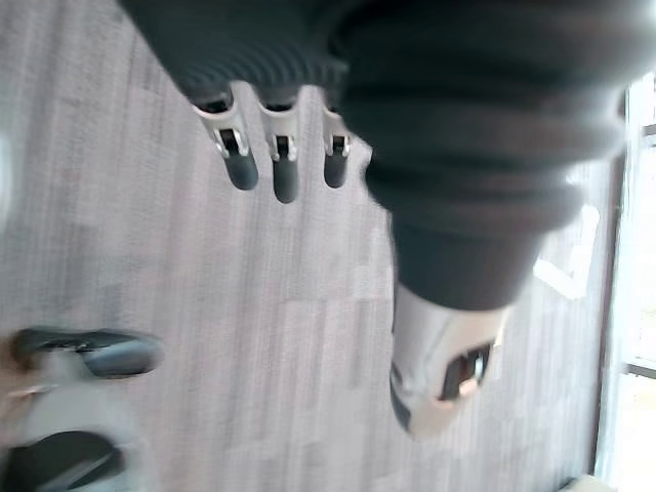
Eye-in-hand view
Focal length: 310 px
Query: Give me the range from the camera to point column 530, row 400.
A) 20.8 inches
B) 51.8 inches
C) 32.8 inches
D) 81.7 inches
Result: B) 51.8 inches
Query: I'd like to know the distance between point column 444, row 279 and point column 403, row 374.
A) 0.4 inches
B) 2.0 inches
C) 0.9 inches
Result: B) 2.0 inches
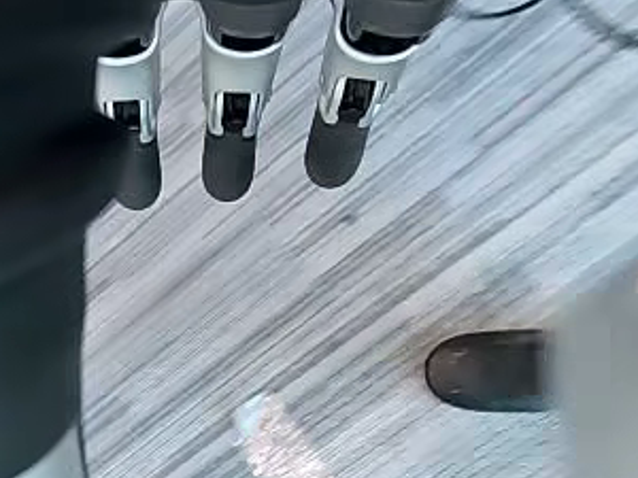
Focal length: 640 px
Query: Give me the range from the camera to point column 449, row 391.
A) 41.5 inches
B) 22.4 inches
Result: B) 22.4 inches
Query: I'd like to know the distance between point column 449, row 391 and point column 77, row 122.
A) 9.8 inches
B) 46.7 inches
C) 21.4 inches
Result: C) 21.4 inches
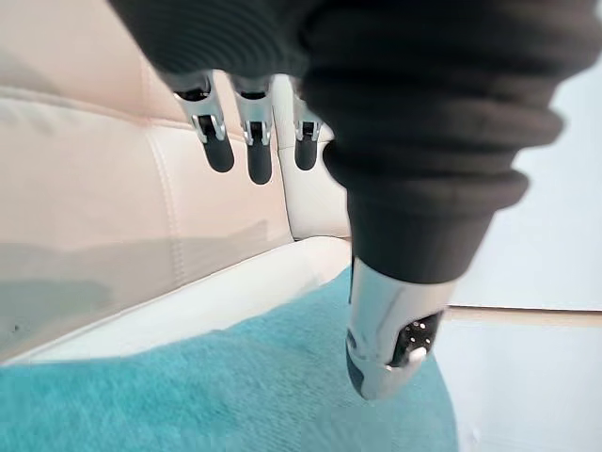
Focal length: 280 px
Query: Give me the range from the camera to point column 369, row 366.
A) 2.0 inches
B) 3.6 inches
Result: B) 3.6 inches
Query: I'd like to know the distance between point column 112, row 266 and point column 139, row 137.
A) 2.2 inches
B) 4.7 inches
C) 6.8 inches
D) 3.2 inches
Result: B) 4.7 inches
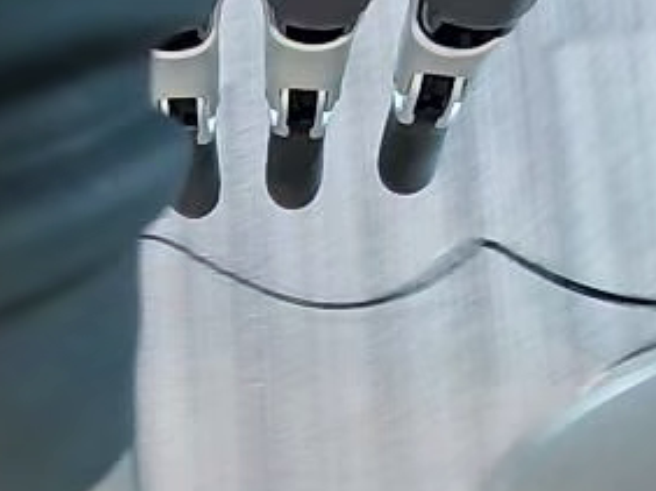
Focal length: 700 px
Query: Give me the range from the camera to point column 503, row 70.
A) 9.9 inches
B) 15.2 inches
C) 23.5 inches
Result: C) 23.5 inches
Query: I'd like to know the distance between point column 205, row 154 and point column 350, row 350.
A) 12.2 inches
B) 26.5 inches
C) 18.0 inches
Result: C) 18.0 inches
